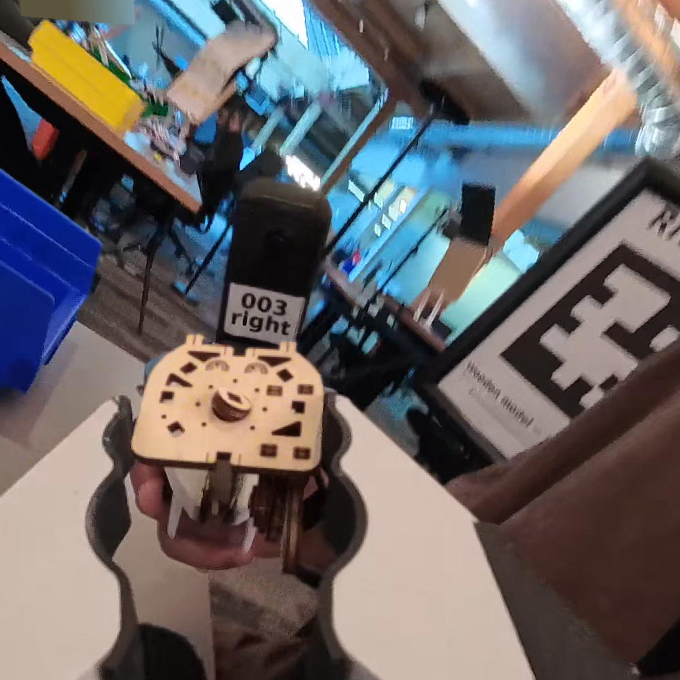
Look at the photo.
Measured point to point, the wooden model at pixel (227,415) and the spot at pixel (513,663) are 8.5 cm apart.
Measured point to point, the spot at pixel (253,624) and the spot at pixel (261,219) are 43.3 cm apart.
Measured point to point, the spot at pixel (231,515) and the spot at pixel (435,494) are 7.3 cm apart.
